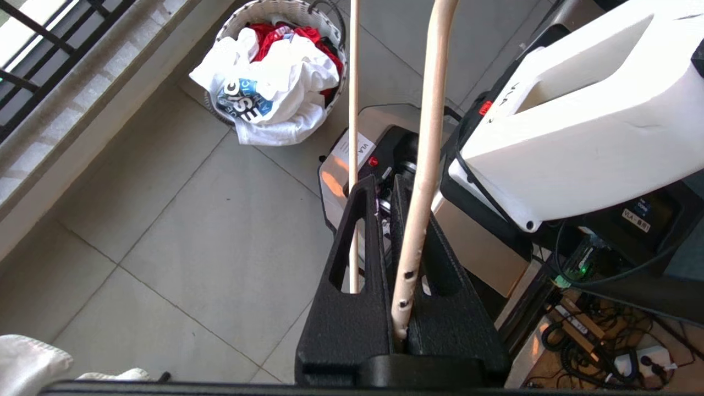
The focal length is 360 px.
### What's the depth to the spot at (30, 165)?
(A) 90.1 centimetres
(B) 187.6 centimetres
(A) 90.1 centimetres

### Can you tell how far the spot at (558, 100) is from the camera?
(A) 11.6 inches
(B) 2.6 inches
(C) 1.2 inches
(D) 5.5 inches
(A) 11.6 inches

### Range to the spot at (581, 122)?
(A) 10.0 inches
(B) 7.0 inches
(A) 10.0 inches

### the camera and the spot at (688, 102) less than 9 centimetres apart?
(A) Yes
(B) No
(B) No

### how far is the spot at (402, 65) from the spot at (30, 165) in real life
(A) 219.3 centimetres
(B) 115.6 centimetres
(B) 115.6 centimetres

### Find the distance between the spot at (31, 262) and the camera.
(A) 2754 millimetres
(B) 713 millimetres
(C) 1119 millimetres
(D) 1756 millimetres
(C) 1119 millimetres

